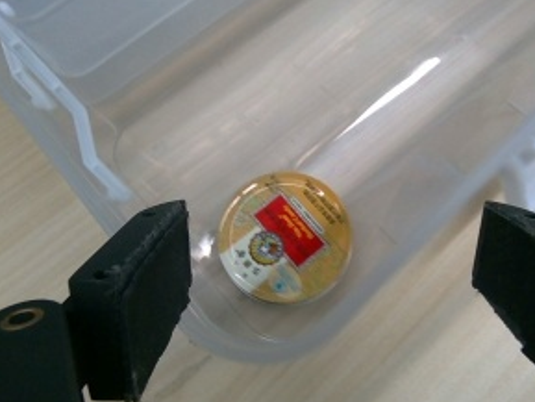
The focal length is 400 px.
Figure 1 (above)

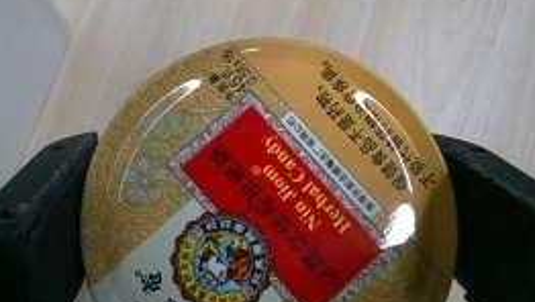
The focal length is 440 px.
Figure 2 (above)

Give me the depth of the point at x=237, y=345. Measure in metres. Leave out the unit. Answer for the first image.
0.217
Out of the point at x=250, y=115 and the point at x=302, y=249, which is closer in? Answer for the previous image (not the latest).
point at x=302, y=249
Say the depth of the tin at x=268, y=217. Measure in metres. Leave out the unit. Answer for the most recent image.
0.079
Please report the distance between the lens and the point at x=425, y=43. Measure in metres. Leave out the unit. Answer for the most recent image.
0.205
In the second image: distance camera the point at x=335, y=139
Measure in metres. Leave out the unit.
0.081
